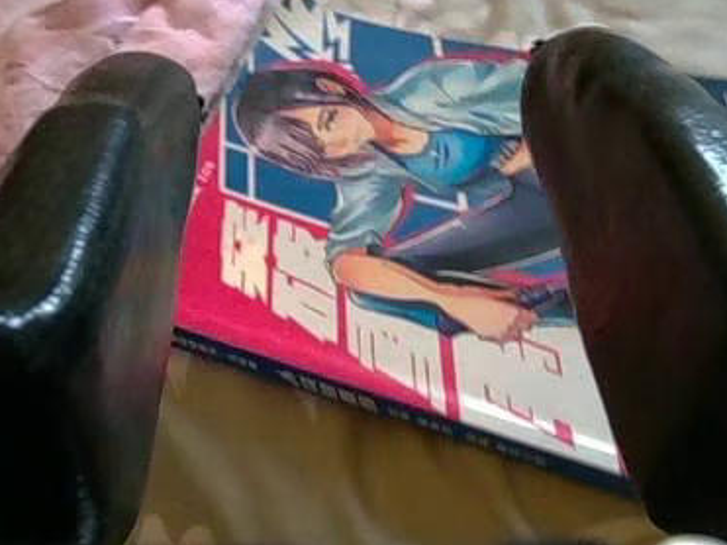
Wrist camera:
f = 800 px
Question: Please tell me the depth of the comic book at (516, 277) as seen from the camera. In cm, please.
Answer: 25.7 cm.

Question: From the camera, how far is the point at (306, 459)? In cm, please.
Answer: 24.4 cm.

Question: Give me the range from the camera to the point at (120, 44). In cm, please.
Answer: 30.7 cm.

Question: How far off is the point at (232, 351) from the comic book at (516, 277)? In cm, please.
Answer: 9.4 cm.

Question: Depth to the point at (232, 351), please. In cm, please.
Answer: 24.7 cm.

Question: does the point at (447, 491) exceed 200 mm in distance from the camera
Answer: Yes.

